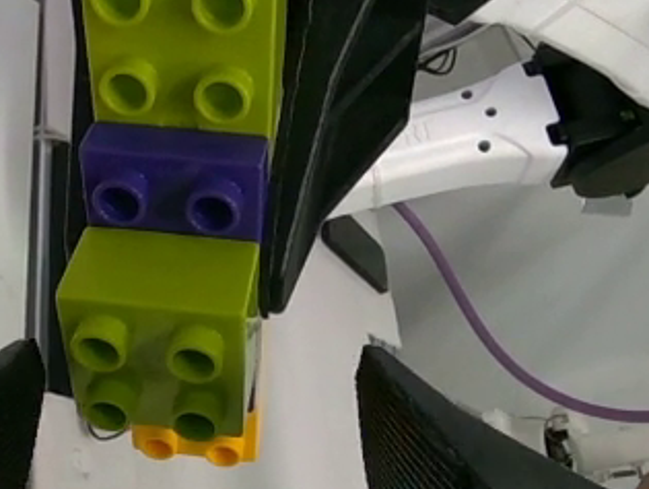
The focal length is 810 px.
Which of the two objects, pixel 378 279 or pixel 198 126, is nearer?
pixel 198 126

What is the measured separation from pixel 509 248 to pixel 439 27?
85.4 centimetres

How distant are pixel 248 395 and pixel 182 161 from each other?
0.041 m

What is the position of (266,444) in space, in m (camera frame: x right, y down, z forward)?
(-0.051, 0.174, 0.699)

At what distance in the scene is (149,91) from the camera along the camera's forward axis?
5.03 inches

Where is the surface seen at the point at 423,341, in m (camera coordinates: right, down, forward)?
(0.210, 0.210, 1.775)

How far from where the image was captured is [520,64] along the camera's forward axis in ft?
1.639

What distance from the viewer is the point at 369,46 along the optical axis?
0.173 m

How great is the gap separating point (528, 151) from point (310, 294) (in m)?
0.436

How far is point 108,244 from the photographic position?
0.133 meters

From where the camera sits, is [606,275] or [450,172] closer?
[450,172]

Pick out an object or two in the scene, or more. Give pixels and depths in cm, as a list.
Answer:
- small orange brick [157,440]: 14.1 cm

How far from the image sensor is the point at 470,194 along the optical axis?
54.35 inches

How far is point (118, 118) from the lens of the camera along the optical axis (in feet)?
0.445

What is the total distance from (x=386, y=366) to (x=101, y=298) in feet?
0.155

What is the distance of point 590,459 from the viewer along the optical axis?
1.103 meters

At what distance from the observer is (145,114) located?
13.4 cm
